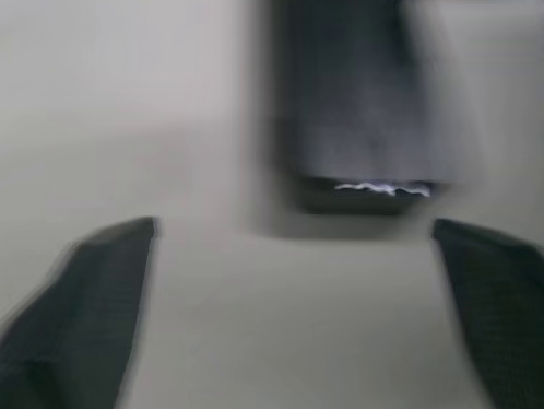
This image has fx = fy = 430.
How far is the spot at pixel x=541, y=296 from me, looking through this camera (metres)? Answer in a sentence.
The spot at pixel x=541, y=296 is at a depth of 0.068 metres.
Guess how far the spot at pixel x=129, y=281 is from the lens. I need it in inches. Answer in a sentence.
From the viewpoint of this photo, the spot at pixel x=129, y=281 is 3.2 inches away.
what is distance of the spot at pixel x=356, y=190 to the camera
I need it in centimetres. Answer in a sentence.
Relative to the camera, the spot at pixel x=356, y=190 sits at a depth of 18.7 centimetres.
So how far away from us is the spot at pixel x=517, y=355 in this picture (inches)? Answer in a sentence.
The spot at pixel x=517, y=355 appears at a camera distance of 2.9 inches.
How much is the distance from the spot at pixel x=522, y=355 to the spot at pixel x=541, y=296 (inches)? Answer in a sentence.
Going straight from the spot at pixel x=522, y=355 to the spot at pixel x=541, y=296 covers 0.4 inches.
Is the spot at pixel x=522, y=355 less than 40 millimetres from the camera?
no
